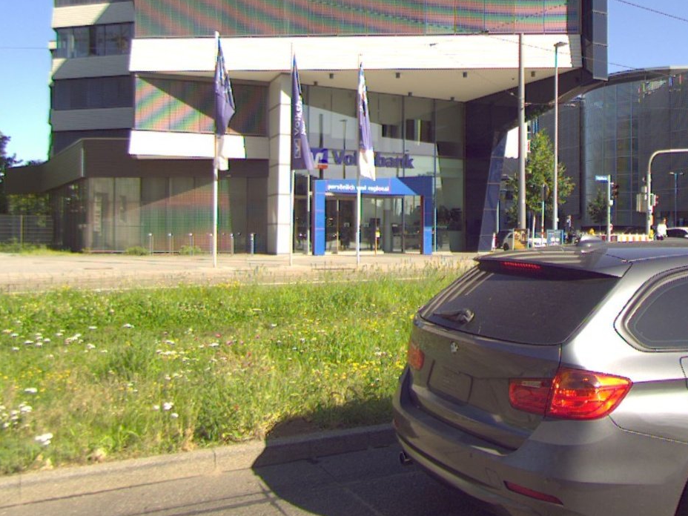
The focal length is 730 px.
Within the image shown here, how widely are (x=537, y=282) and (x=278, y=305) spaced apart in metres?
8.17

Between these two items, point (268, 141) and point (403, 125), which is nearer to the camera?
point (268, 141)

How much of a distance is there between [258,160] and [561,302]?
3481 cm

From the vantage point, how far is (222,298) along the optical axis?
10.9 meters

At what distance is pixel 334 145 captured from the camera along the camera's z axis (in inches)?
1498

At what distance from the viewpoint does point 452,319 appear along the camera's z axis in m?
3.30

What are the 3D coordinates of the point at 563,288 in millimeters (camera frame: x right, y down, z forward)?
(913, 124, 2957)

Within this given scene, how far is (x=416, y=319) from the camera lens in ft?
10.8

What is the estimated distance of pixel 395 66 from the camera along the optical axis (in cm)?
3339

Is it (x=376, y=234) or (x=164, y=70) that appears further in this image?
(x=376, y=234)

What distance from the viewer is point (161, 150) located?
118 ft

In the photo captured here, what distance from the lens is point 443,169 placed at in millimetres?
41398

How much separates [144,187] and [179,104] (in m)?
4.88

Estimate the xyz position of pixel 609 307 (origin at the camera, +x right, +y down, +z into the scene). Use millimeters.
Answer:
(1205, 219, 3190)

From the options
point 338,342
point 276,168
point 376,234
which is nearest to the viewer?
point 338,342

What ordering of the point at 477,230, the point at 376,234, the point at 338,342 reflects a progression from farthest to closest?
the point at 376,234 > the point at 477,230 > the point at 338,342

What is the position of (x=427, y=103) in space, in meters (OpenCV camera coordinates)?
(4.70, -8.32, 40.37)

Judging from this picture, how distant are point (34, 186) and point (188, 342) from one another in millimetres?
50949

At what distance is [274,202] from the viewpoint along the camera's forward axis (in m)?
35.2

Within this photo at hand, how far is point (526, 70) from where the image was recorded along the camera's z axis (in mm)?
33327

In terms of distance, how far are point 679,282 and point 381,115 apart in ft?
121

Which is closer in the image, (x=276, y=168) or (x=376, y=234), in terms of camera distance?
(x=276, y=168)

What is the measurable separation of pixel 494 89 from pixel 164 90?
54.0 ft
